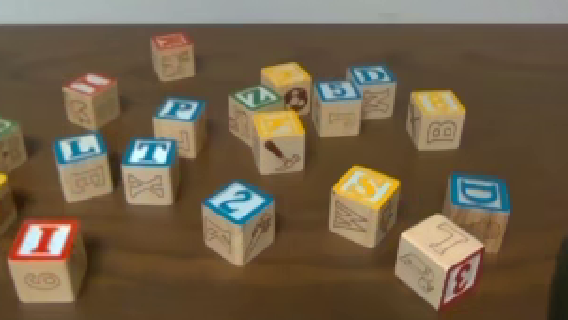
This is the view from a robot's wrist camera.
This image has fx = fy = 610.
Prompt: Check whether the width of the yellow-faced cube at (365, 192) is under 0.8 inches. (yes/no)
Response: No.

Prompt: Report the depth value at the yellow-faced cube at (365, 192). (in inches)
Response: 13.5 inches.

